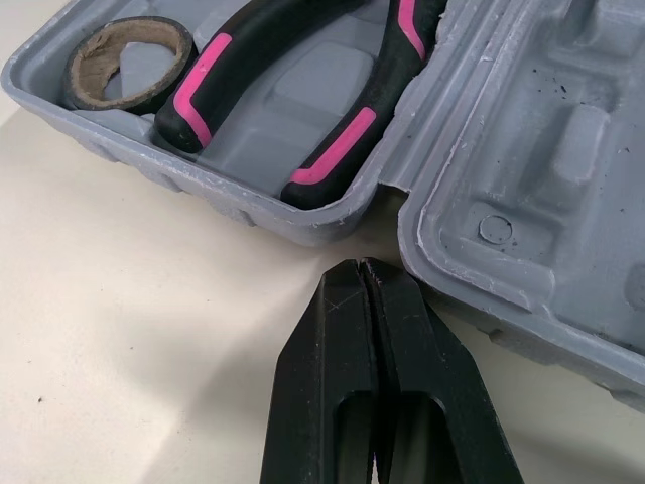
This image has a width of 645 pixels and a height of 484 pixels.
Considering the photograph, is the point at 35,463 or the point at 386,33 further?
the point at 386,33

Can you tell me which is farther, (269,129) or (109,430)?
(269,129)

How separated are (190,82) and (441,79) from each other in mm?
64

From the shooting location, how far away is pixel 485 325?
0.081m

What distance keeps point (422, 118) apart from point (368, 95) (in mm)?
18

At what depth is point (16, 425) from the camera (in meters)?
0.094

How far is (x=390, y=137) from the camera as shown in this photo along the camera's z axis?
3.69 inches

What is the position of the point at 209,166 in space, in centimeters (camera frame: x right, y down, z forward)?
(-3.1, -2.0, 10.7)

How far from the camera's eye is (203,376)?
0.095 m

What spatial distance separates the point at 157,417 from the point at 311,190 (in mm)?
64

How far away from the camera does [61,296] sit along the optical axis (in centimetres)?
10.6

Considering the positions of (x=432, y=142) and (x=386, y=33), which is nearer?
(x=432, y=142)

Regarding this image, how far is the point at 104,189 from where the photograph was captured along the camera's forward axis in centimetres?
11.9

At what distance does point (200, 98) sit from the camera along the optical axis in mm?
101

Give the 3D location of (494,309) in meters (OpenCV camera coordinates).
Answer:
(0.032, 0.013, 0.074)

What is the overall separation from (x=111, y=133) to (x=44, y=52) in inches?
1.77

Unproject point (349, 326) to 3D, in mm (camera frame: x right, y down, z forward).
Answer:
(4, 15, 69)

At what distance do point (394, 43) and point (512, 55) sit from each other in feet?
0.101

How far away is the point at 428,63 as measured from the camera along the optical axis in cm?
11.3

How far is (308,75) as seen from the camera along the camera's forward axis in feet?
0.381
